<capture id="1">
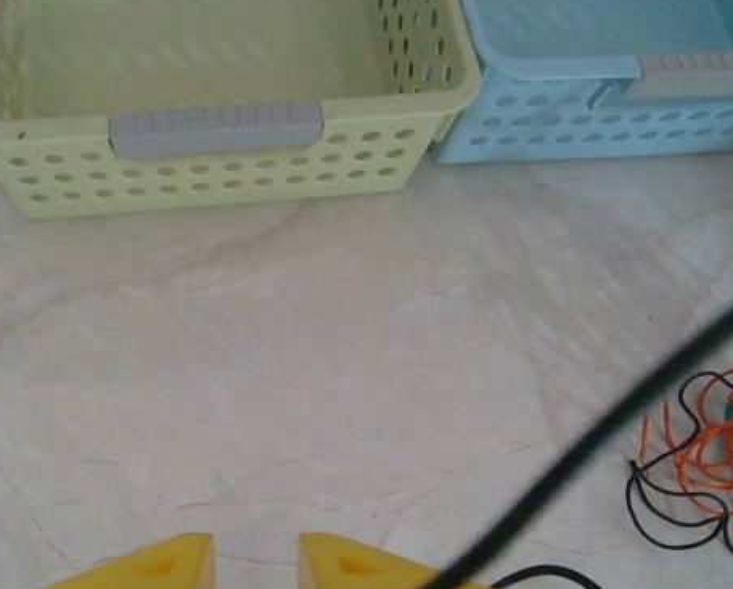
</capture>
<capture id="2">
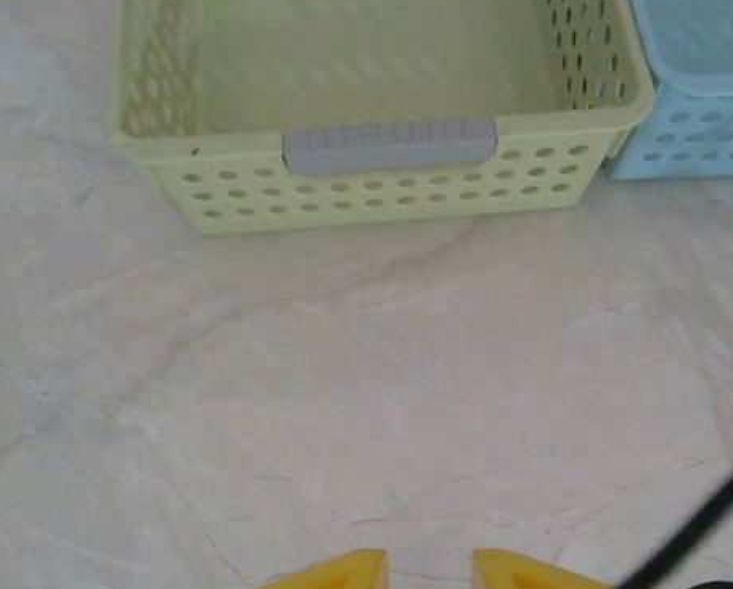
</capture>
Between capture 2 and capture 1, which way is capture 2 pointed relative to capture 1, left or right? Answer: left
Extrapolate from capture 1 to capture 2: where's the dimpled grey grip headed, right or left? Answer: right
